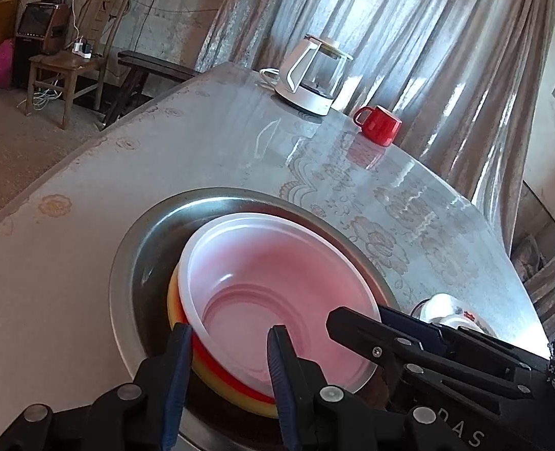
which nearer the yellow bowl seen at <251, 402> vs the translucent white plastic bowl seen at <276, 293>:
The yellow bowl.
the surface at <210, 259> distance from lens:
16 cm.
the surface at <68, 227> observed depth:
18 cm.
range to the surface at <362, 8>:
143 cm.
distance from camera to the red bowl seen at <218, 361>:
11 cm.
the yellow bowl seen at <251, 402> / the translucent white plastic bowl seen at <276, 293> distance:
9 cm.
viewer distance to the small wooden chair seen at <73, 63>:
138 cm.
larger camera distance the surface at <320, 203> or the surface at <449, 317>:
The surface at <320, 203>.
